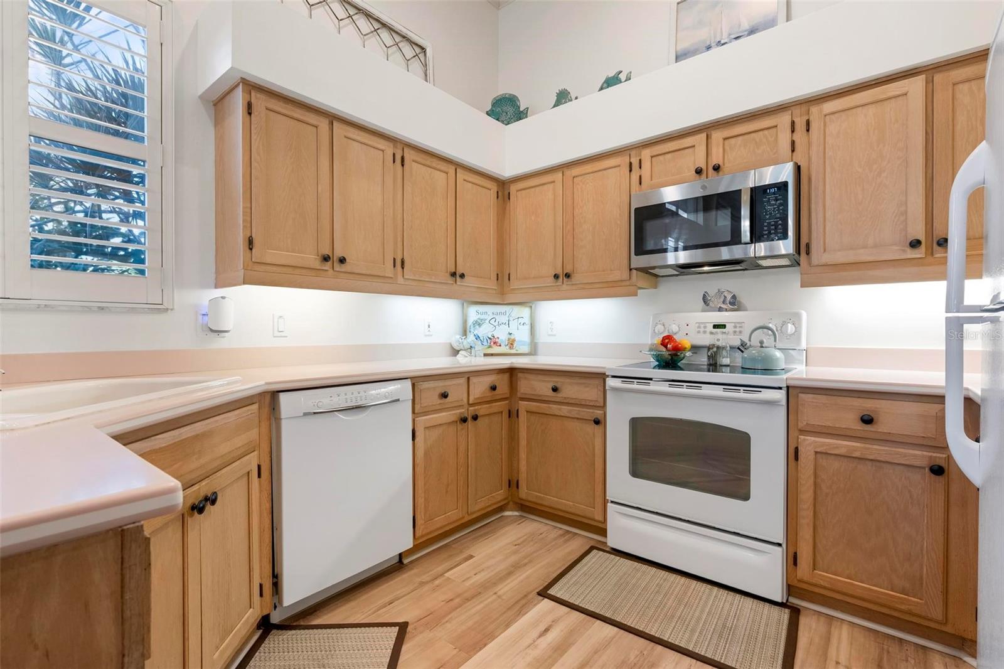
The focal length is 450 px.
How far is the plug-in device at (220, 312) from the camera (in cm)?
200.2
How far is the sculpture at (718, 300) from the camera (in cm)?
249.8
